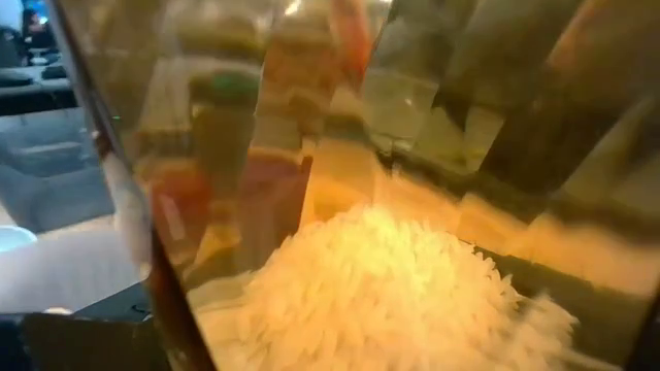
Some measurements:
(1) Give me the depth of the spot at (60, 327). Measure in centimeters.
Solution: Approximately 4.2 cm.
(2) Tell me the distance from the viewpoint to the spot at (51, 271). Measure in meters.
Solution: Approximately 0.212 m.
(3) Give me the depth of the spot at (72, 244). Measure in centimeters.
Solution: Approximately 22.3 cm.
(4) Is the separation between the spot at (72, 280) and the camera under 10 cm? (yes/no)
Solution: No.
